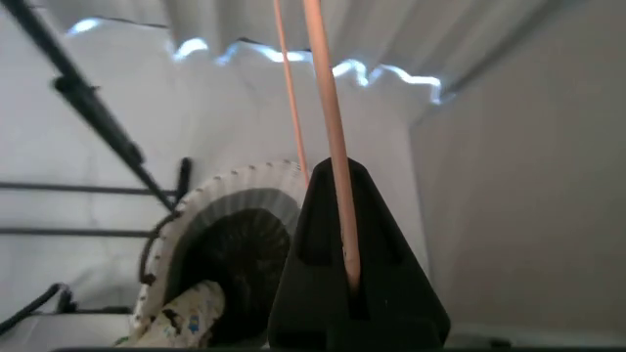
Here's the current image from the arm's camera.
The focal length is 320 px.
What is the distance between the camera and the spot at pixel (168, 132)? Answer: 116.3 cm.
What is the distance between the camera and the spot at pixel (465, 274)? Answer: 102.4 cm.
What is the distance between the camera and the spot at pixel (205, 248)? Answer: 102.9 cm.
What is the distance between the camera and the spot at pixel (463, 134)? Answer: 110.3 cm.
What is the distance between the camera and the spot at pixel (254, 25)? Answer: 123.0 cm.
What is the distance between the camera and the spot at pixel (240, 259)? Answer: 105.2 cm.
